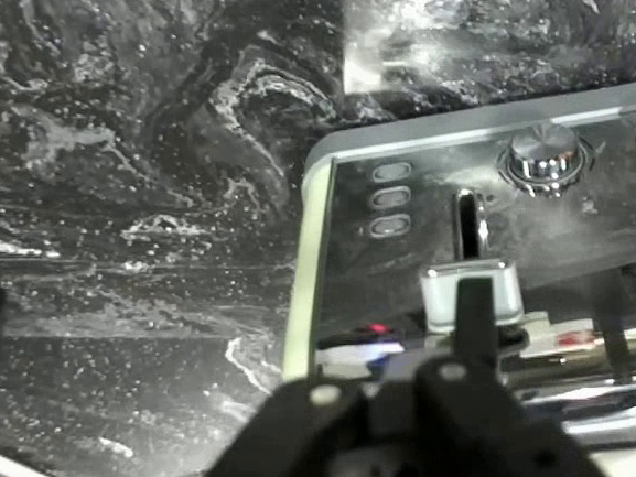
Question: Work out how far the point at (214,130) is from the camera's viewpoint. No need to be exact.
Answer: 39cm.

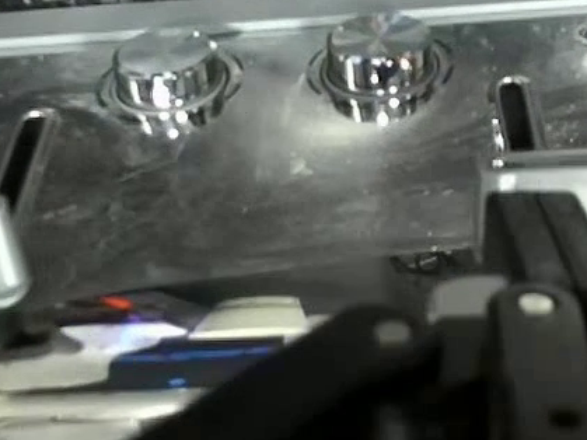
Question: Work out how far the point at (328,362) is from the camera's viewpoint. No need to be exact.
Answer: 12cm.

